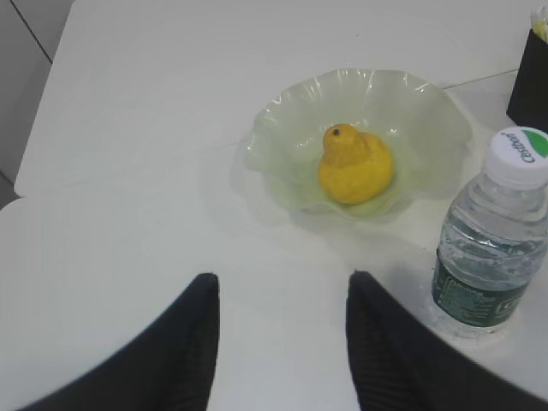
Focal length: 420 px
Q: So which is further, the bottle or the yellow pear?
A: It would be the yellow pear.
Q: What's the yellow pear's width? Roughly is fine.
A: My estimate is 7 centimetres.
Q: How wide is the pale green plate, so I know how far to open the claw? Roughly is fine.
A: Approximately 22 centimetres.
